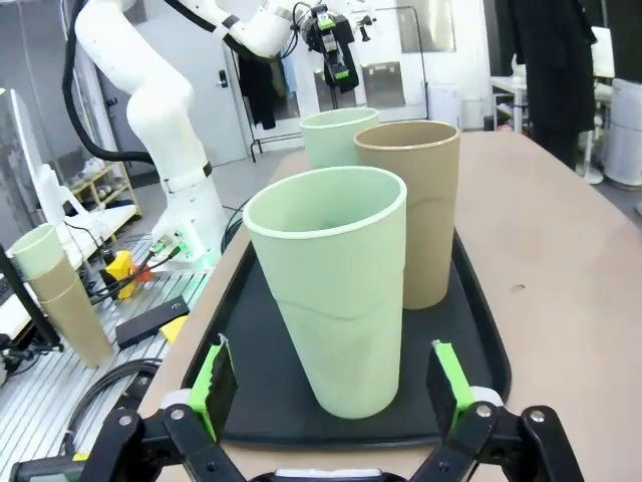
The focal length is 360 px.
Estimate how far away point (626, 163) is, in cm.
207.2
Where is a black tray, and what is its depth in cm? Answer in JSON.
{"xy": [277, 414], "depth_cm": 25.4}
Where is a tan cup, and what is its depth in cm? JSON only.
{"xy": [415, 150], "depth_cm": 24.1}
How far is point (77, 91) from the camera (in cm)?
261.3
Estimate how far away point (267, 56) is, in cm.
72.0
